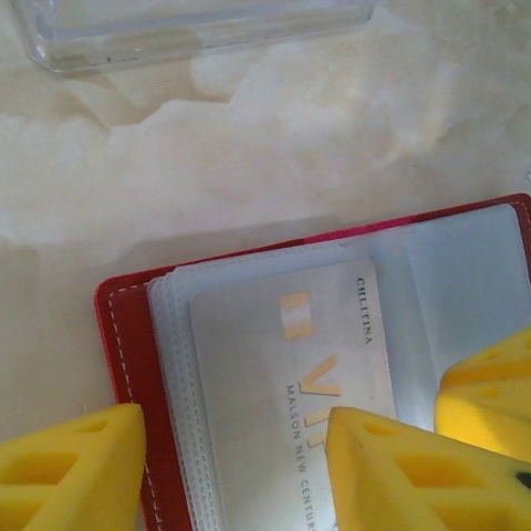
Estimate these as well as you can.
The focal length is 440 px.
fingertip approach offset of the red card holder at pixel (122, 354)	1.1 centimetres
the red card holder at pixel (122, 354) side relative to gripper (left/right)	left
lateral and vertical end effector move to the silver-grey credit card at pixel (273, 365)	0.9 centimetres to the right / 0.5 centimetres up
Own-frame vertical gripper shift toward the red card holder at pixel (122, 354)	up
fingertips to the silver-grey credit card at pixel (273, 365) along approach axis	1.5 centimetres
